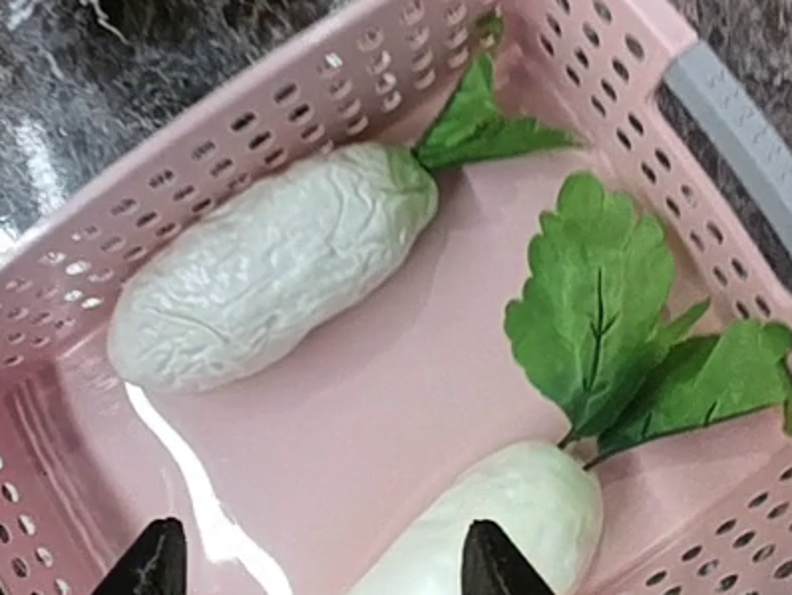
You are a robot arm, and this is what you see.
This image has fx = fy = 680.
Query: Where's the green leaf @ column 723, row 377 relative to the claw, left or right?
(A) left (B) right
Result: B
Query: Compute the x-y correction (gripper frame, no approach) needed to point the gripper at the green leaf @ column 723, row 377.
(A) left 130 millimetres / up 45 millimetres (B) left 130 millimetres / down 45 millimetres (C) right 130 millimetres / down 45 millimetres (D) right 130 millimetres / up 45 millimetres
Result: C
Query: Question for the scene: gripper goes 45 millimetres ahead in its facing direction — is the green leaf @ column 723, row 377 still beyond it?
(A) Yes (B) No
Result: A
